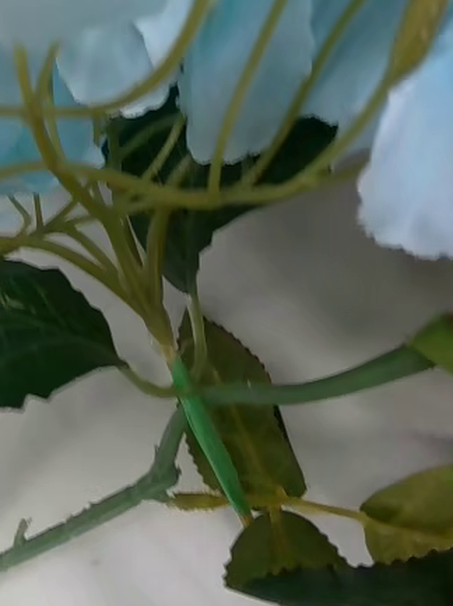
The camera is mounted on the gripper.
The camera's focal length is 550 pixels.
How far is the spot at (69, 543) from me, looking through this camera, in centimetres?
19 centimetres
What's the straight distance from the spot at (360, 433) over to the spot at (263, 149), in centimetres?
9 centimetres
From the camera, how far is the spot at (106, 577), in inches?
7 inches
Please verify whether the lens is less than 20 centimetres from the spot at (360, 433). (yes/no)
Yes
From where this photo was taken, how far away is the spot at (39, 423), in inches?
7 inches
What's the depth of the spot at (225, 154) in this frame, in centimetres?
8 centimetres
